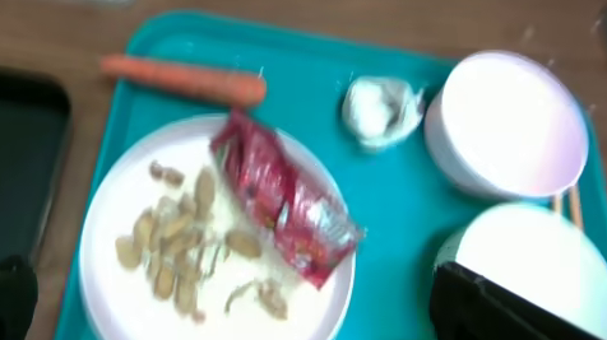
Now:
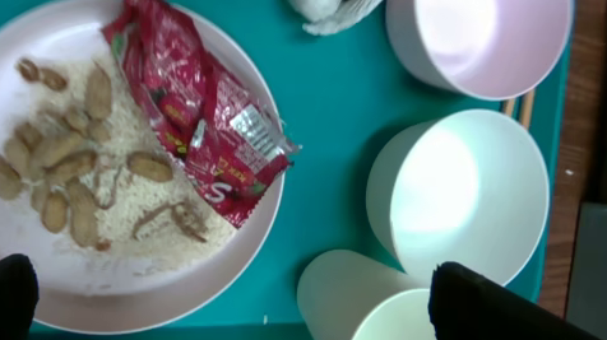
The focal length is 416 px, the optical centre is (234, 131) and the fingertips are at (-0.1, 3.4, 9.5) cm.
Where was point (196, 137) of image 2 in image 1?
[281, 217]
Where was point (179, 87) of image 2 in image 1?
[266, 182]
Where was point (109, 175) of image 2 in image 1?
[211, 248]
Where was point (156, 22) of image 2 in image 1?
[250, 135]
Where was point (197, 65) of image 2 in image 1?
[279, 167]
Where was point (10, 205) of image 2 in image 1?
[131, 274]
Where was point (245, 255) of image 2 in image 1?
[325, 331]
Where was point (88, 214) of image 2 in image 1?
[191, 285]
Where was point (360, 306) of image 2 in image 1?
out of view
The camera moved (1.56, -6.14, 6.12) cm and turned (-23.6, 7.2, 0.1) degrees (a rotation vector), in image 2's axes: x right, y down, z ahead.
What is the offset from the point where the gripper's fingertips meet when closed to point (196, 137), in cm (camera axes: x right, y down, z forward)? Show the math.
Match in image 1: (281, 217)
Lens distortion: small
Without the rotation = (281, 217) rotated by (23.6, -7.2, -0.1) degrees = (228, 43)
Shift in y = 43 − 137 = -94 px
Pixels from centre = 43 − 131 = -88 px
Depth = (focal length × move down − pixels from centre × move ahead) ÷ shift = (416 × (-6.14) − (-88) × 6.12) ÷ (-94) = (-2554.24 − (-538.56)) ÷ (-94) = -2015.68 ÷ (-94) = 21.4 cm
Right of the camera = (x − centre x) × depth ÷ focal length = (196 − 234) × 21.4 ÷ 416 = -2.0 cm
Down from the camera = (y − centre y) × depth ÷ focal length = (137 − 131) × 21.4 ÷ 416 = 0.3 cm
Offset = (right, down, depth) − fingertips = (-2.0, 0.3, 21.4) − (-0.1, 3.4, 9.5) = (-1.9, -3.1, 11.9) cm
Between the fingers? no
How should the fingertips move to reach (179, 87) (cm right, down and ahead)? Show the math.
Match in image 1: (266, 182)
Lens distortion: small
Without the rotation = (266, 182) rotated by (23.6, -7.2, -0.1) degrees = (213, 7)
Shift in y = 7 − 87 = -80 px
Pixels from centre = 7 − 131 = -124 px
Depth = (focal length × move down − pixels from centre × move ahead) ÷ shift = (416 × (-6.14) − (-124) × 6.12) ÷ (-80) = (-2554.24 − (-758.88)) ÷ (-80) = -1795.36 ÷ (-80) = 22.4 cm
Right of the camera = (x − centre x) × depth ÷ focal length = (179 − 234) × 22.4 ÷ 416 = -3.0 cm
Down from the camera = (y − centre y) × depth ÷ focal length = (87 − 131) × 22.4 ÷ 416 = -2.4 cm
Offset = (right, down, depth) − fingertips = (-3.0, -2.4, 22.4) − (-0.1, 3.4, 9.5) = (-2.9, -5.8, 12.9) cm
Between the fingers? no
